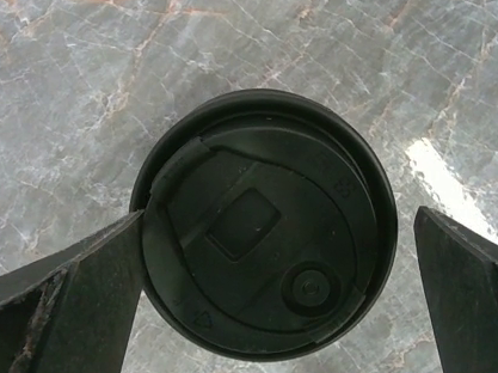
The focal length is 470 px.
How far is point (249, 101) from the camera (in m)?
0.147
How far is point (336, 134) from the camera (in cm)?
14.9
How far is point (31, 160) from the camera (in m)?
0.241
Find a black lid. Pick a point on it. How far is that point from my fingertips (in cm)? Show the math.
Where the fingertips would meet: at (282, 222), depth ≈ 14.9 cm
Black lid: at (265, 197), depth ≈ 14.2 cm
Ahead = object depth − fingertip depth = 14.2 − 14.9 = -0.7 cm
Right of the fingertips ≈ -0.5 cm
Down from the fingertips ≈ -0.8 cm
Total distance = √(ahead² + right² + down²) = √((-0.7)² + (-0.5)² + (-0.8)²) = 1.2 cm
